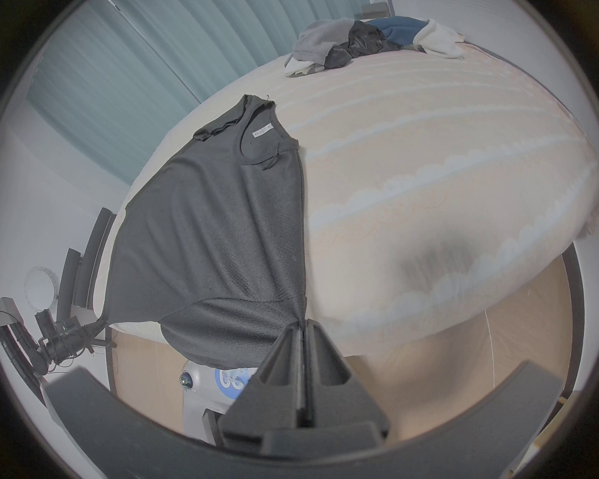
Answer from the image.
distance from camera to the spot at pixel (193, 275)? Approximately 140 millimetres.
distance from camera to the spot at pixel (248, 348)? Approximately 99 millimetres.
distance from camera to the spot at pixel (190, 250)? Approximately 154 millimetres.
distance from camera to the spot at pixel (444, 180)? Approximately 92 millimetres.
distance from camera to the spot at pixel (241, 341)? Approximately 102 millimetres.
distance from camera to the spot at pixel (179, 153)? Approximately 315 millimetres.
